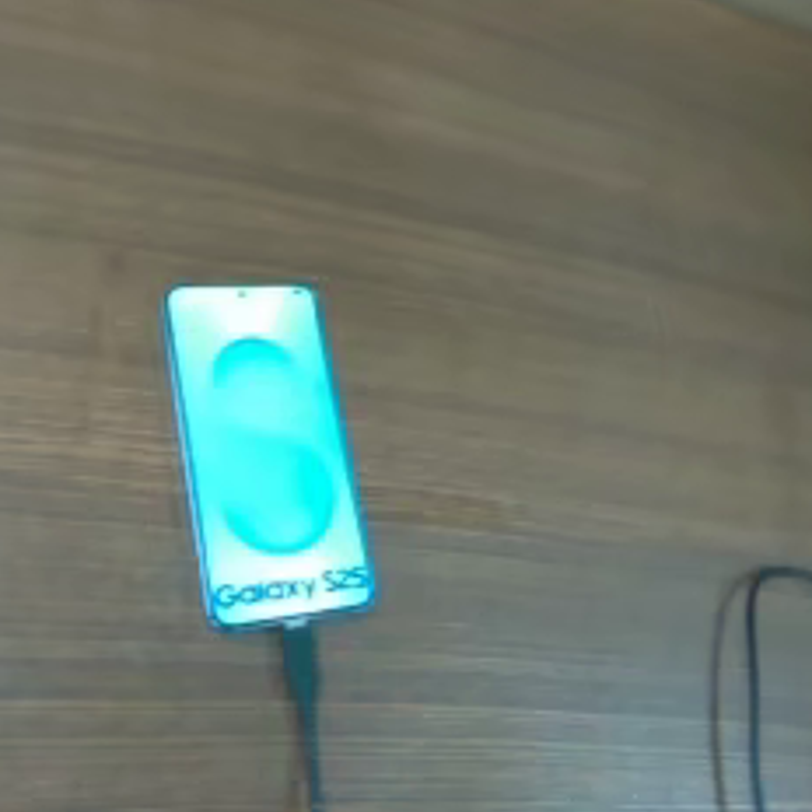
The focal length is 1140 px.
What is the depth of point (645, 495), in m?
0.549
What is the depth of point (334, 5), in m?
0.600
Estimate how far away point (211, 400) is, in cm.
46.5
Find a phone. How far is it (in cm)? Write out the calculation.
Pixel: (278, 530)
Edges: (242, 289), (293, 621)
Size in pixels = √((293 - 242)² + (621 - 289)²) = 336 px
Physical size ≈ 14.1 cm
Depth = focal length × physical size / size in pixels = 1140 × 14.1 / 336 = 47.8 cm
